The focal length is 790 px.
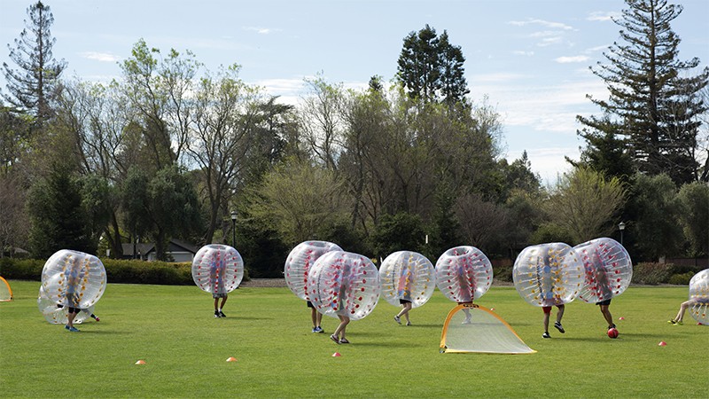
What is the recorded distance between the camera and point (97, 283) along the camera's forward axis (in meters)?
20.9

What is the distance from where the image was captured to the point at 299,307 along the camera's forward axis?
30.8 meters

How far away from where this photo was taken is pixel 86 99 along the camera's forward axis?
62500 millimetres

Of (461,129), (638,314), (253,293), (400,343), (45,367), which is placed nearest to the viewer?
(45,367)

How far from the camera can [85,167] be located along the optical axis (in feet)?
212

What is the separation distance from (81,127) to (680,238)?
167 ft

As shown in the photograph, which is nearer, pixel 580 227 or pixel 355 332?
pixel 355 332

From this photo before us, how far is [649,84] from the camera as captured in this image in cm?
7600

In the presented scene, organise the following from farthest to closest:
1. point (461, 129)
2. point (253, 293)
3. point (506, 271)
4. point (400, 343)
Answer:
point (461, 129)
point (506, 271)
point (253, 293)
point (400, 343)

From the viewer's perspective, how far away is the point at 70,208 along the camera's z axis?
2030 inches

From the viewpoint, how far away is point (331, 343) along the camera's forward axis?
1816 centimetres

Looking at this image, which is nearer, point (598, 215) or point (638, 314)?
point (638, 314)

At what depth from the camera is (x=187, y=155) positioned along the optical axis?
67250mm

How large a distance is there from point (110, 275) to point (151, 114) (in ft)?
66.6

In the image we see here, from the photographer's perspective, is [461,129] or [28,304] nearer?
[28,304]

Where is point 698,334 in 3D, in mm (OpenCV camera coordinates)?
(8903, 3495, 20312)

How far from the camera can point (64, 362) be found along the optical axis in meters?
14.9

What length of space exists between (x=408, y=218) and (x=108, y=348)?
140 feet

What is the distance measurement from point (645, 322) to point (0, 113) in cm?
6357

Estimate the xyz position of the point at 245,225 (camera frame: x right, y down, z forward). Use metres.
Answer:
(-8.46, 2.04, 61.19)

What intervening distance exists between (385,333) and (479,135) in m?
54.1

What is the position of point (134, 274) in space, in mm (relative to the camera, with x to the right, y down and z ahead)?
(-13132, 4466, 46844)

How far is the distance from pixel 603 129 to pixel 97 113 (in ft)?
146
